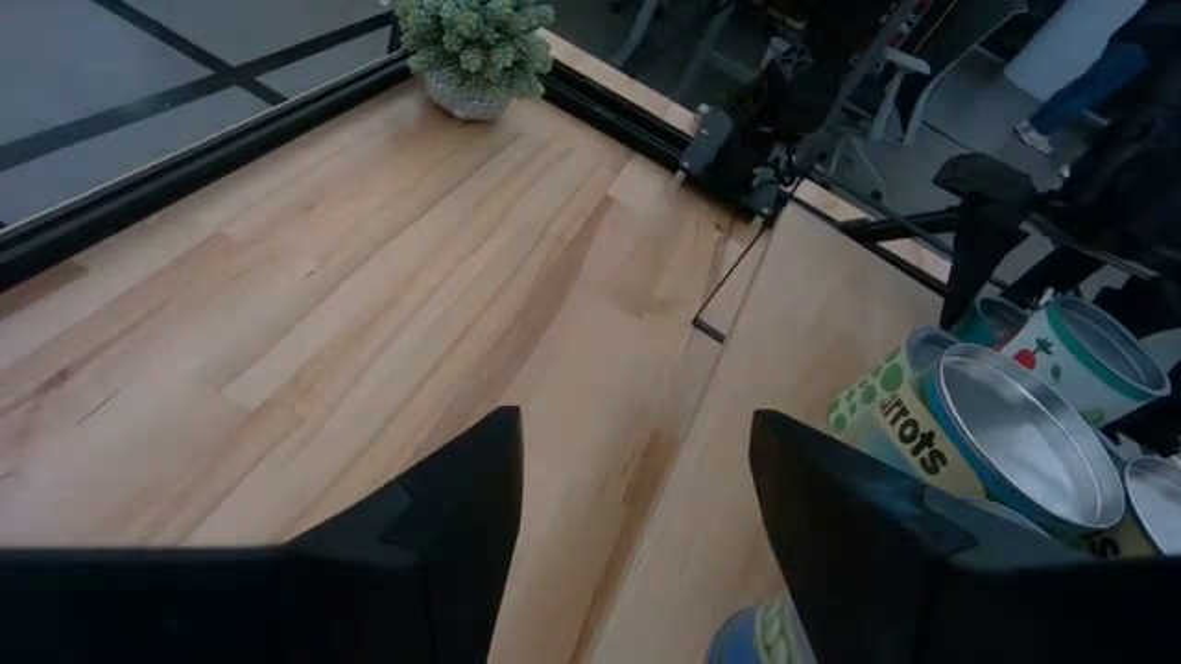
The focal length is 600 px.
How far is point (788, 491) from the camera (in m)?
0.091
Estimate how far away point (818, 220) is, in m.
0.460
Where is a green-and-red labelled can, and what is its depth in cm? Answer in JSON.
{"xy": [925, 343], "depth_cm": 28.4}
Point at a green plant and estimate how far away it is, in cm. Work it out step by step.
Location: (473, 39)
Opposite edges: (408, 48), (547, 48)
Size in pixels = 547 - 408 = 139 px
Actual size ≈ 13.3 cm
Depth = focal length · actual size / size in pixels = 600 · 13.3 / 139 = 57.4 cm
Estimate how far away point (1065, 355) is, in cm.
30.6
